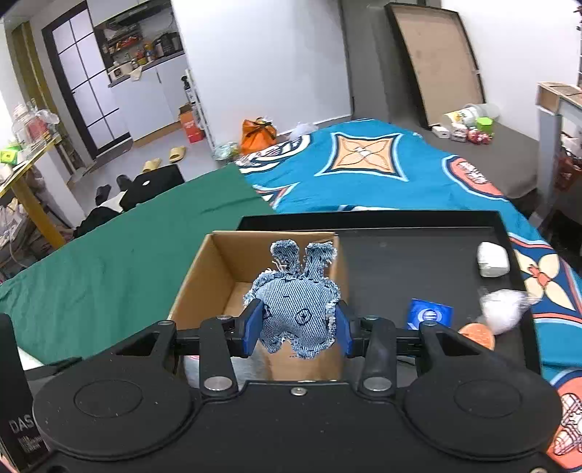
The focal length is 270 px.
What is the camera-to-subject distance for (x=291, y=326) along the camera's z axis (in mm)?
121

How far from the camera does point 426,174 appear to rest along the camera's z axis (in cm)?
44.2

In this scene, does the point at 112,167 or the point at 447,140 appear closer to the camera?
the point at 447,140

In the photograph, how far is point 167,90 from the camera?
1918 millimetres

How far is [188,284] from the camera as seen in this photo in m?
0.245

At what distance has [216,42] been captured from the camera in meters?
1.028

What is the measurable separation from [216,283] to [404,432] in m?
0.281

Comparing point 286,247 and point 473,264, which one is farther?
point 473,264

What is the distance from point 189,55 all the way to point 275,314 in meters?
1.404

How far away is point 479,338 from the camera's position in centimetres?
21.2

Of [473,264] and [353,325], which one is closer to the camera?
[353,325]

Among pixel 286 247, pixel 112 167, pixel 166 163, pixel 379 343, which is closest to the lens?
pixel 379 343

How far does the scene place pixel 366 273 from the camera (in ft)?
1.071

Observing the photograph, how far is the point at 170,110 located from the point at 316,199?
2.269 m

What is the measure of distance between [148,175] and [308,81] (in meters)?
0.988

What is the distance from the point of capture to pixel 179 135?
203.0cm

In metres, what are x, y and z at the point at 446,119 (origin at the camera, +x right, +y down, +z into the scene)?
(0.395, -0.318, 0.595)

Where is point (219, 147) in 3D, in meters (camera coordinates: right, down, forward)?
(-0.407, -0.472, 1.308)

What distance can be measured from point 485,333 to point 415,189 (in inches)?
10.87

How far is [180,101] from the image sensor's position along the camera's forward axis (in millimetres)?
2027

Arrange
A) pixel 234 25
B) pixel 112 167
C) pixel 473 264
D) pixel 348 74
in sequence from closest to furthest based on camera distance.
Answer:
1. pixel 473 264
2. pixel 234 25
3. pixel 348 74
4. pixel 112 167

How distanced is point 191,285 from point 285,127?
1.396m

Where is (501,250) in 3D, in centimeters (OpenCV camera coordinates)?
(25.2, 1.4, 26.9)
